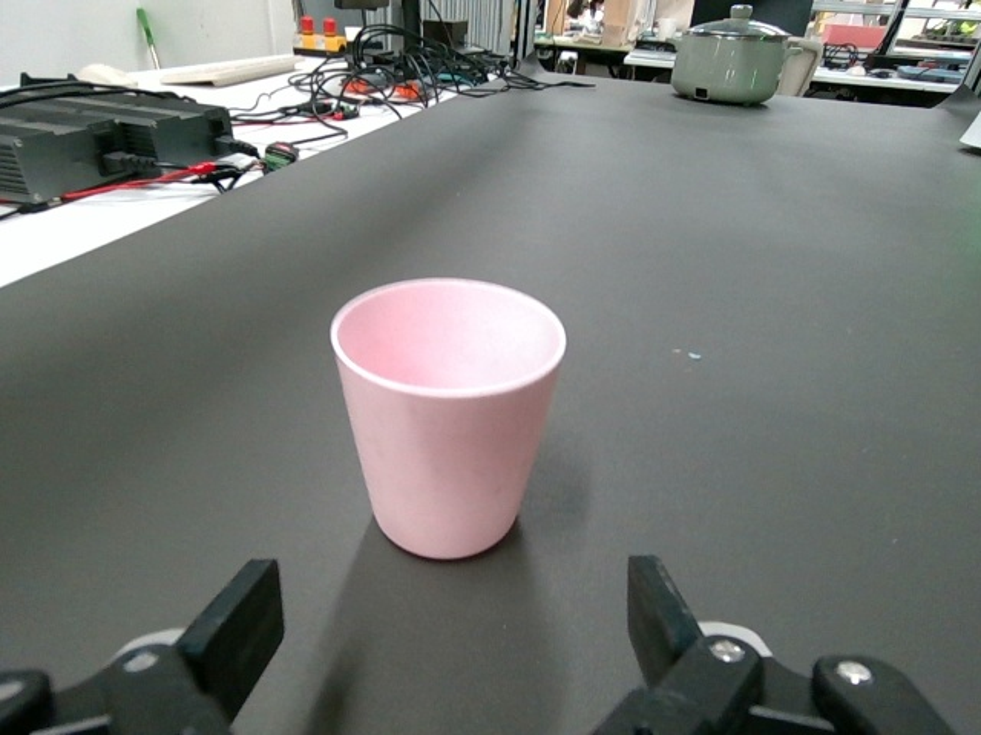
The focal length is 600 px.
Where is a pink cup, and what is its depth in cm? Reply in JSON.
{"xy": [448, 360], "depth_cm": 23.0}
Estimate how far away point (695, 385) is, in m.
0.332
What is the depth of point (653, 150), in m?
0.854
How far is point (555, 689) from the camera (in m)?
0.181
